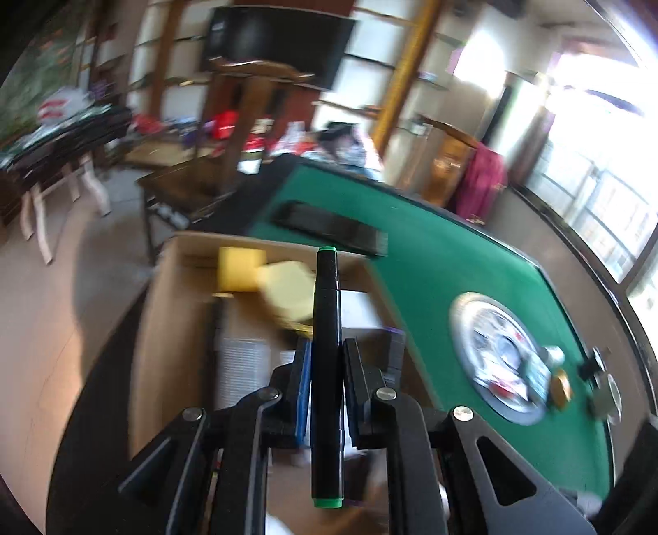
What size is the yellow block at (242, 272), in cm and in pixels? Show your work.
True size ≈ 3.8 cm
Opposite edges: (242, 247), (242, 291)
Apparent size = 291 - 247 = 44 px
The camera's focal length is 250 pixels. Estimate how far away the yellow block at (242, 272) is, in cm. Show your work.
Distance = focal length · true size / apparent size = 250 · 3.8 / 44 = 21.6 cm
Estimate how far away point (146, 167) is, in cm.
169.3
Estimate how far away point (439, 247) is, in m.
0.453
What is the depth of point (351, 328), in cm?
21.9
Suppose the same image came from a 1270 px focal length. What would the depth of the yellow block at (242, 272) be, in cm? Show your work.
Distance = focal length · true size / apparent size = 1270 · 3.8 / 44 = 109.7 cm
